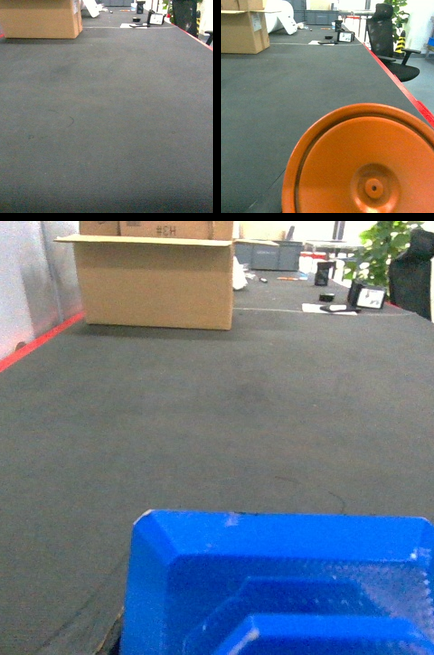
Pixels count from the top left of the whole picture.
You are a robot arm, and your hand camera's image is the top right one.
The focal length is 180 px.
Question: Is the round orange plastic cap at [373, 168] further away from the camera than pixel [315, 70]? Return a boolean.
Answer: false

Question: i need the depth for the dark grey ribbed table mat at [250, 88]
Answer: 0.705 meters

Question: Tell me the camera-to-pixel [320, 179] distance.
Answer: 0.078 meters

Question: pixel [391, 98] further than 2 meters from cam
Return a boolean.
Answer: false

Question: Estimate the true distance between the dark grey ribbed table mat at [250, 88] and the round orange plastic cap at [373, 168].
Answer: 0.713 meters

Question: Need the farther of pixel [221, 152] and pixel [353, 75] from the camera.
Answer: pixel [353, 75]

